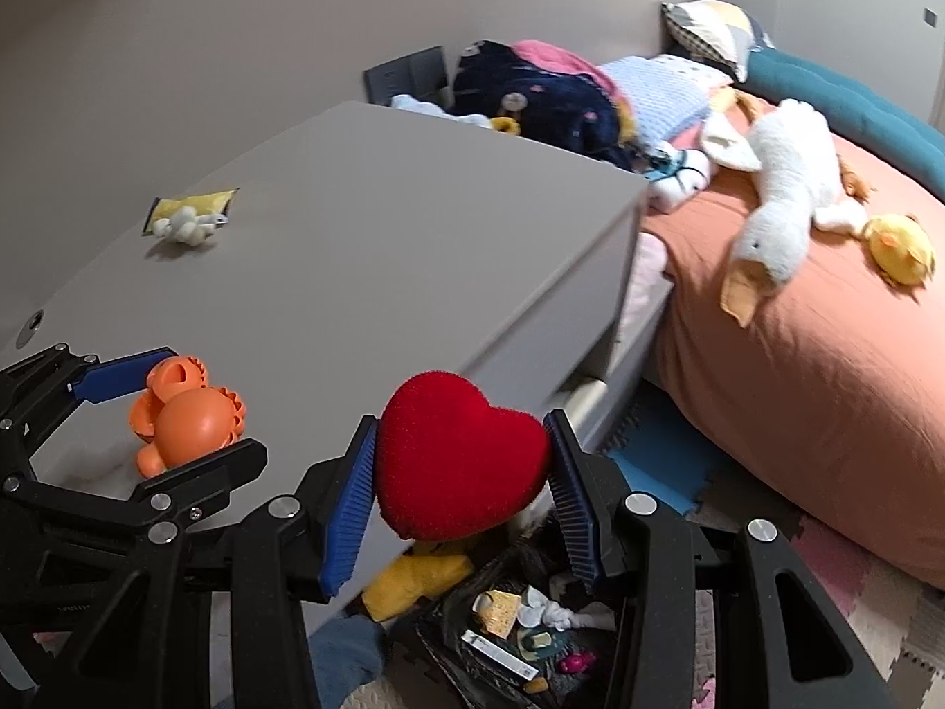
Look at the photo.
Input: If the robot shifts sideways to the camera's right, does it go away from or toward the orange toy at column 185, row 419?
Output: away from
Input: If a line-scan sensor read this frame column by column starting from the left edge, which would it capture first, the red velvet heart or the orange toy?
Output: the orange toy
